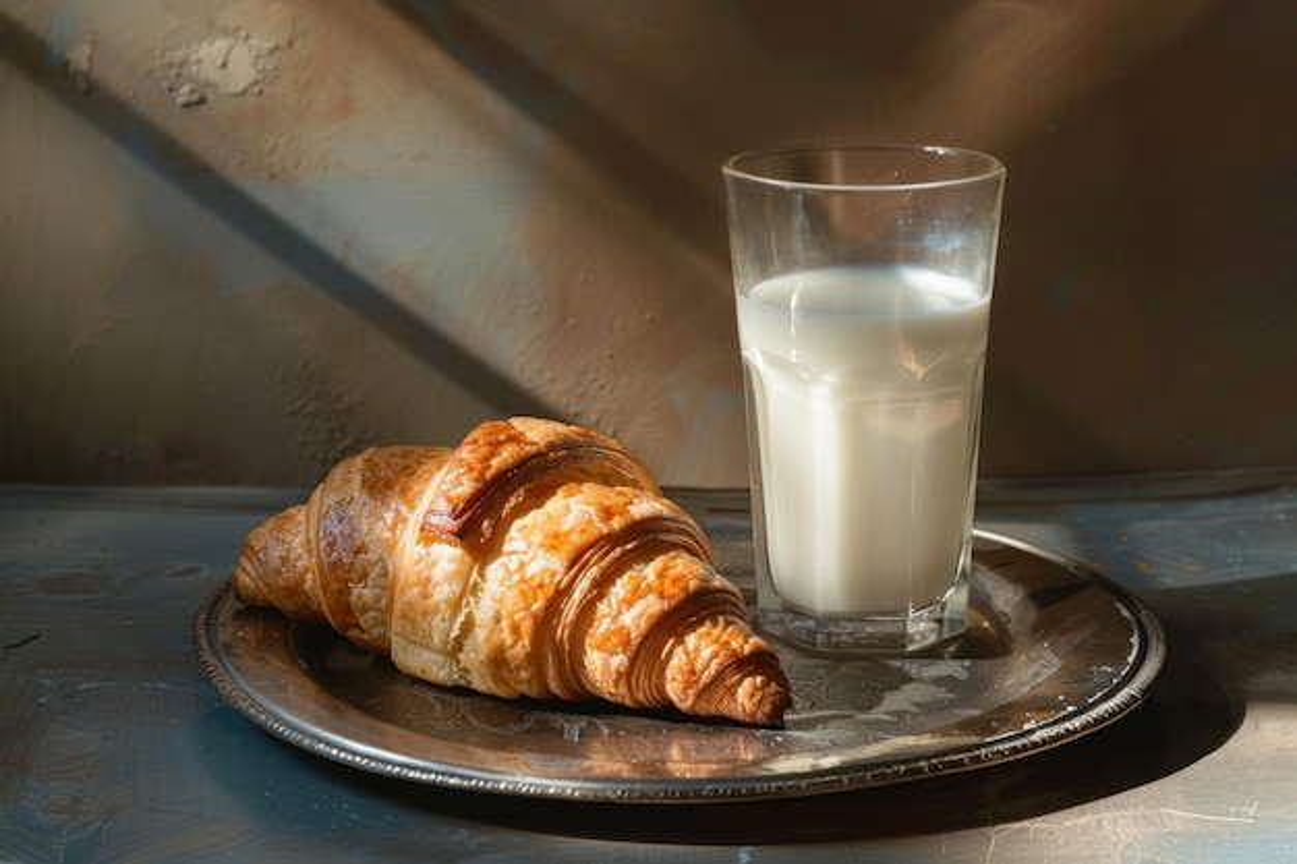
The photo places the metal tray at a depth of 70.5 cm.
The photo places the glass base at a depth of 78.0 cm.
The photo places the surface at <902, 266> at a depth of 75.2 cm.
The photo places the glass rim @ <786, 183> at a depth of 74.8 cm.
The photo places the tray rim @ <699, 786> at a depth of 66.7 cm.
